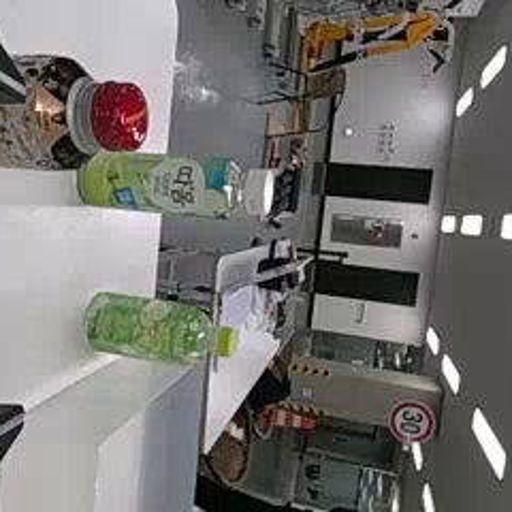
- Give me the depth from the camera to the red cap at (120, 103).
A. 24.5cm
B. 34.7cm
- A.
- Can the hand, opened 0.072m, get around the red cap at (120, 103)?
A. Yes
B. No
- A.
